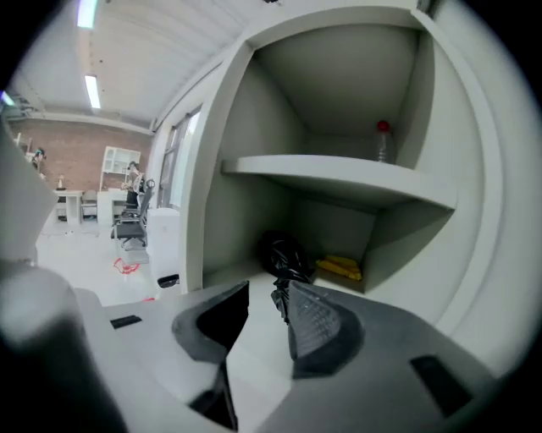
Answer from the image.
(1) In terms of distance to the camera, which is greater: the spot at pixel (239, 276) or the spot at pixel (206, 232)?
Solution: the spot at pixel (239, 276)
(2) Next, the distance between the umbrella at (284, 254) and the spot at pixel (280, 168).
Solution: 15.3 centimetres
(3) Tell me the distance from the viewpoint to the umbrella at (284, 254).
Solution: 22.3 centimetres
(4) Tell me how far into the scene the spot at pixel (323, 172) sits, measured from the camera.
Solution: 10.5 centimetres
